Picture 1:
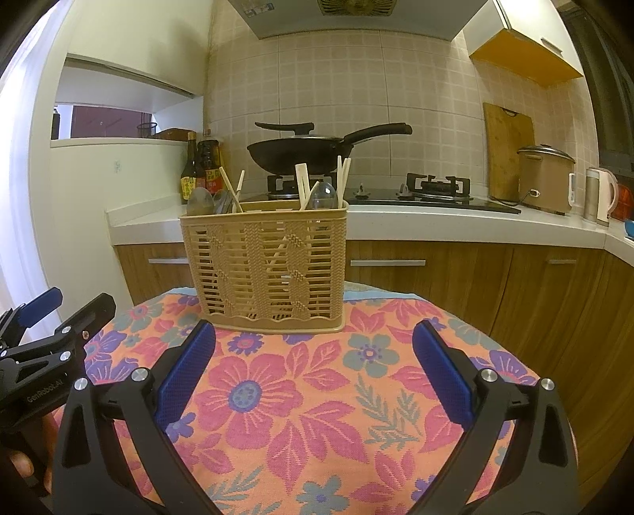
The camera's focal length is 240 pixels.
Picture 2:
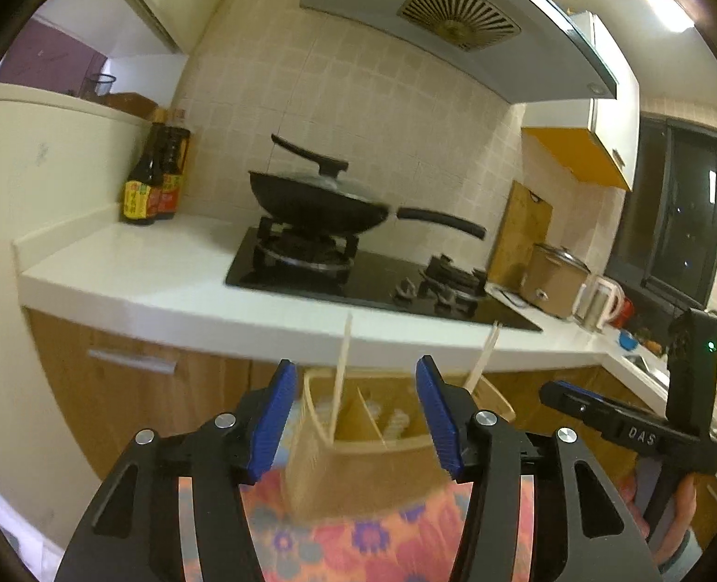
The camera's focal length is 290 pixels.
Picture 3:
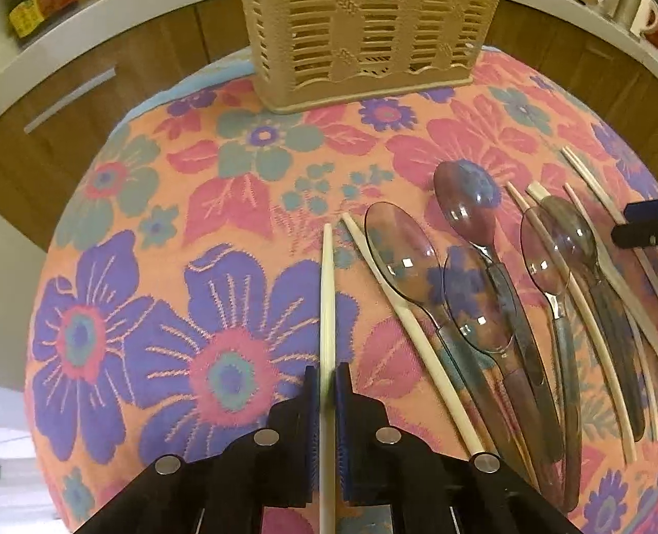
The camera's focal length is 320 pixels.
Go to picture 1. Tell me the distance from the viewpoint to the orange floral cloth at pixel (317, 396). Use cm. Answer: Around 19.2 cm.
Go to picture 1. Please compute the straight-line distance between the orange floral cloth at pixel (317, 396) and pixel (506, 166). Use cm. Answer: Around 116.4 cm.
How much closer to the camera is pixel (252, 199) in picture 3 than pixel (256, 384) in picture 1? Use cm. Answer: 4.0 cm.
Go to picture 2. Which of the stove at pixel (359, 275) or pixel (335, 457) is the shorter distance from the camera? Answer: Pixel (335, 457).
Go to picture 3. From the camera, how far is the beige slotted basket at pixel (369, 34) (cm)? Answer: Around 16.0 cm.
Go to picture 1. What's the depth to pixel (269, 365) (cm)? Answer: Around 23.0 cm.
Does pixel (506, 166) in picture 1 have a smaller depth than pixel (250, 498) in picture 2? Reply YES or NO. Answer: NO.
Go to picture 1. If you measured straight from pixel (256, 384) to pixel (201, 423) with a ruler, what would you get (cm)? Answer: Around 6.7 cm.
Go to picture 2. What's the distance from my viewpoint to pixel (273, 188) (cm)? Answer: Around 46.3 cm.
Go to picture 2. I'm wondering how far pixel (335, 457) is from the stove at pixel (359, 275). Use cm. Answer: Around 45.7 cm.
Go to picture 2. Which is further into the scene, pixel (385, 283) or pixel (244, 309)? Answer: Pixel (385, 283).
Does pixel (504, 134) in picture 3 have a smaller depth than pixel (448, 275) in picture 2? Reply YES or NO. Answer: YES.
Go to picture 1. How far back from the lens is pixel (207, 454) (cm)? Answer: Around 12.7 cm.
